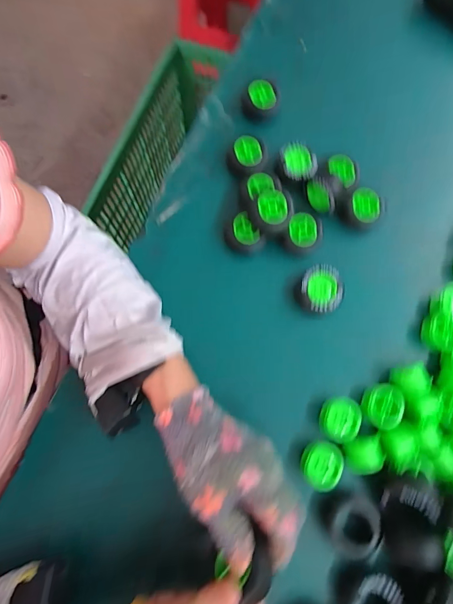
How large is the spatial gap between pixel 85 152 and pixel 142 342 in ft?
3.747

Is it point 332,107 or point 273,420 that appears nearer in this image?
point 273,420

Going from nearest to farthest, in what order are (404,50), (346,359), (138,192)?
(346,359) → (404,50) → (138,192)

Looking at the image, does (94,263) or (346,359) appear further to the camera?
(346,359)

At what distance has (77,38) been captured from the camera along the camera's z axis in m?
1.462

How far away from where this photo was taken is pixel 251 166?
39.1 cm

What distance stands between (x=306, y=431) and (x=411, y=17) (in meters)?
0.610

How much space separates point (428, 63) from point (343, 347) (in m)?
0.468

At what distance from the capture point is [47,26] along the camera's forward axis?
4.743 feet

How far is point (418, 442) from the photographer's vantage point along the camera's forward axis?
0.307m

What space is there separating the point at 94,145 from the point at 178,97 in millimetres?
413

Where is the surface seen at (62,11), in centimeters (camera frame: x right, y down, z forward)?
(-71.8, -126.5, 144.2)

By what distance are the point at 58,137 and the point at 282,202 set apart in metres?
1.176

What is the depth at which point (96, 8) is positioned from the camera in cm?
144.0

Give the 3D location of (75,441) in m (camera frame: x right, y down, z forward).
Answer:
(-0.155, 0.144, 0.340)

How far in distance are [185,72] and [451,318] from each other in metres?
0.881

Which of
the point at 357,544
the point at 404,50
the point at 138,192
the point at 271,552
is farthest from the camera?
the point at 138,192

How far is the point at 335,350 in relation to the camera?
0.372 meters

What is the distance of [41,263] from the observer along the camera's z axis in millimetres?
302

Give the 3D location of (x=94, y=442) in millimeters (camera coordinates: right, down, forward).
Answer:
(-136, 146, 342)

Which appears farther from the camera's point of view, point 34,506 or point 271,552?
point 34,506

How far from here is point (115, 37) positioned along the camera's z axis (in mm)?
1461

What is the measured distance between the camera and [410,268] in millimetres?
425
